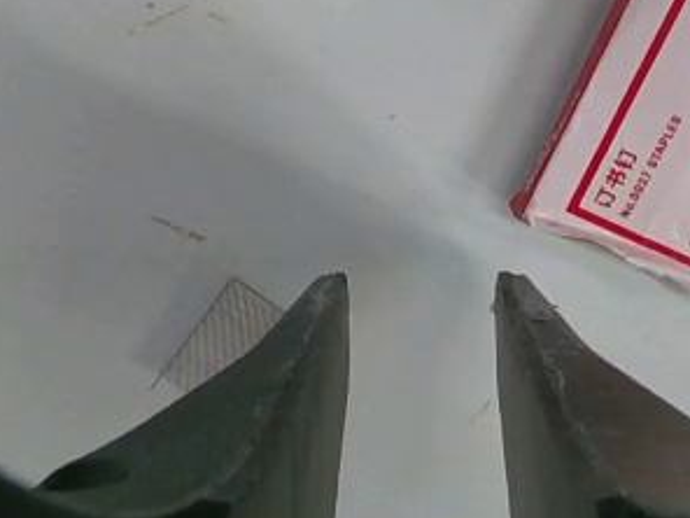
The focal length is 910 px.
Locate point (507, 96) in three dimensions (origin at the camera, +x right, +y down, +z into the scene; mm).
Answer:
(27, -27, 149)

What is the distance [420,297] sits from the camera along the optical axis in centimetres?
16.4

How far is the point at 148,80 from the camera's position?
6.27 inches

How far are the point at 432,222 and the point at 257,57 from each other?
1.62 inches

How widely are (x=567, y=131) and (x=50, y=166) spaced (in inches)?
3.61

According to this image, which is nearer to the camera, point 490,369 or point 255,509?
point 255,509

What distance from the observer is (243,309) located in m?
0.170

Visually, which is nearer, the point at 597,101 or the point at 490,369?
the point at 597,101

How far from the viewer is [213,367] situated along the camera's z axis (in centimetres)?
17.5

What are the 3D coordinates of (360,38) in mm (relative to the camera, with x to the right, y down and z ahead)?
(3, -37, 150)

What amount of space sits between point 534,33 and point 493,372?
61mm

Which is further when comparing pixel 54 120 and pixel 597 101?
pixel 54 120

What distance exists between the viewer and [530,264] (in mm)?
158

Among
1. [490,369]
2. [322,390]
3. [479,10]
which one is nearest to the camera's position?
[322,390]

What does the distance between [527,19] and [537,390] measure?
0.067 metres

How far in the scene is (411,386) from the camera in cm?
17.0

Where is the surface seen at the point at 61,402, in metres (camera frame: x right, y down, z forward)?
(-0.054, 0.027, 0.183)

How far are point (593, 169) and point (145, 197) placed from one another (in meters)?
0.079

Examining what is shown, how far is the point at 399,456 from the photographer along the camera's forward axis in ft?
0.574

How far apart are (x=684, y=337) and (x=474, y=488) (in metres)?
0.049

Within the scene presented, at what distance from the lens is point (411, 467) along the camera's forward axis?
0.576 feet

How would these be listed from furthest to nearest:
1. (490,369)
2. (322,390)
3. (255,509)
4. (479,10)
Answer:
(490,369) → (479,10) → (322,390) → (255,509)

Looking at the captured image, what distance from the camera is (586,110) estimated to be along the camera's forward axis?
13.8 cm
